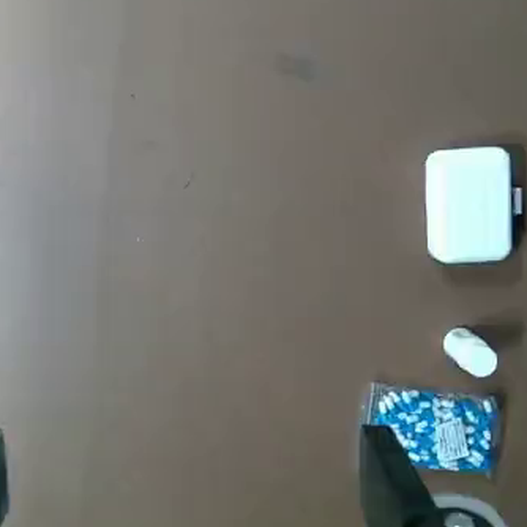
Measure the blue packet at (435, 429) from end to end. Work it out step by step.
Real span ≈ 13.8 cm
Endpoints: (364, 421), (498, 437)
Apparent span = sqrt((498 - 364)^2 + (437 - 421)^2) = 135 px
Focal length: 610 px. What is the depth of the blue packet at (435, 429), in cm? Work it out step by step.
Distance = focal length * real span / apparent span = 610 * 13.8 / 135 = 62.4 cm
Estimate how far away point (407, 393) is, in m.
0.623
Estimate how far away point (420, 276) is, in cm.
61.6
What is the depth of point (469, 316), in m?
0.620
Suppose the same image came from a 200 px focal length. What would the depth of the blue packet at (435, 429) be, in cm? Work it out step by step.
Distance = focal length * real span / apparent span = 200 * 13.8 / 135 = 20.4 cm
